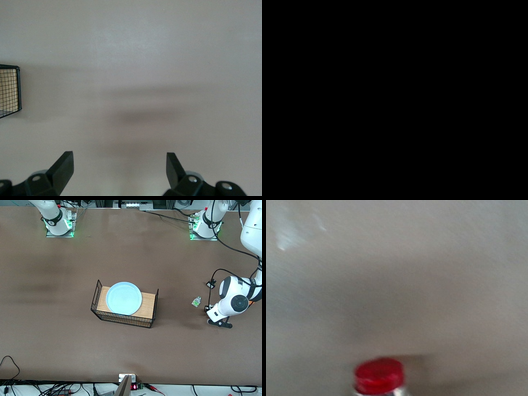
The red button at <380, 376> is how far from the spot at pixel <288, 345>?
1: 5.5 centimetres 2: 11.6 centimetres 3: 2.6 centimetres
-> 1
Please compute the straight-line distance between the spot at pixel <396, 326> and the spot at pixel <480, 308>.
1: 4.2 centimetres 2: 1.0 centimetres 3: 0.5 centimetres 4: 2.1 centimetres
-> 1
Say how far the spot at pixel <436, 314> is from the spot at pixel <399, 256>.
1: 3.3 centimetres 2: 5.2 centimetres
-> 1
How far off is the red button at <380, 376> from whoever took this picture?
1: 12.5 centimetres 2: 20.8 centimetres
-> 1
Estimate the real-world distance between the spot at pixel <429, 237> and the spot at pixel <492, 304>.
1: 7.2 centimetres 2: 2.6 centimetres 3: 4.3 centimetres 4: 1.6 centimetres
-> 3
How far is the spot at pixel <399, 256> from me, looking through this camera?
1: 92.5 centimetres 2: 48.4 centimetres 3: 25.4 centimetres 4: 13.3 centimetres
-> 4
